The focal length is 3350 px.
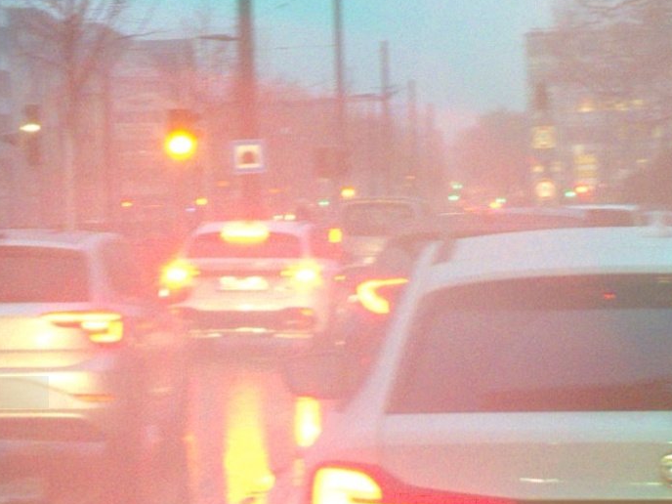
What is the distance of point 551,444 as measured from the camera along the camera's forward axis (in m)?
7.16

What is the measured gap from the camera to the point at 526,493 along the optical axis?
23.5ft

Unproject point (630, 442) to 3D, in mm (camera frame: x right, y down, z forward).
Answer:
(627, 404, 7116)

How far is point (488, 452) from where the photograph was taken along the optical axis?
718 centimetres

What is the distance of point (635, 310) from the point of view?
7.18 m

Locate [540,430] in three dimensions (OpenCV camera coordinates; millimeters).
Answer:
(439, 380, 7183)

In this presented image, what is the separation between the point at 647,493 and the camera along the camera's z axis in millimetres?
7100

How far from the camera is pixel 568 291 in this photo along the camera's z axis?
24.4 ft

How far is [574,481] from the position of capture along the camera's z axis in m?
7.12

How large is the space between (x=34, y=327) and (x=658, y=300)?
12.3m

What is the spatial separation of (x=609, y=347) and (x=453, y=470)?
0.42m

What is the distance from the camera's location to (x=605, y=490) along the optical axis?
7.12 metres

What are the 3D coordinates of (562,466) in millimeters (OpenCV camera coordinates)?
(484, 455, 7148)

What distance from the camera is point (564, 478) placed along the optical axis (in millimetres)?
7145
